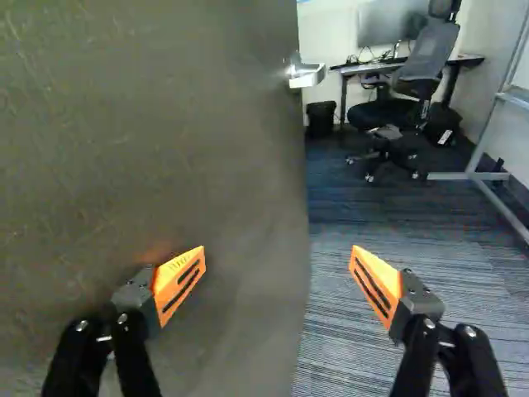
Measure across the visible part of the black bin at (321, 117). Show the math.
Real size: about 43.6 cm
Endpoints: (321, 102), (321, 137)
Apparent size = 137 - 102 = 35 px
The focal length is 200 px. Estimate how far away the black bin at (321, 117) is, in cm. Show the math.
Depth = focal length * real size / apparent size = 200 * 43.6 / 35 = 249.1 cm
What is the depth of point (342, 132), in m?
2.70
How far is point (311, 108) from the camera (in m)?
2.54
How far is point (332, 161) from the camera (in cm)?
212.2
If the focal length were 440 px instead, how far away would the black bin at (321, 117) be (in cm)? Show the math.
Depth = focal length * real size / apparent size = 440 * 43.6 / 35 = 548.1 cm
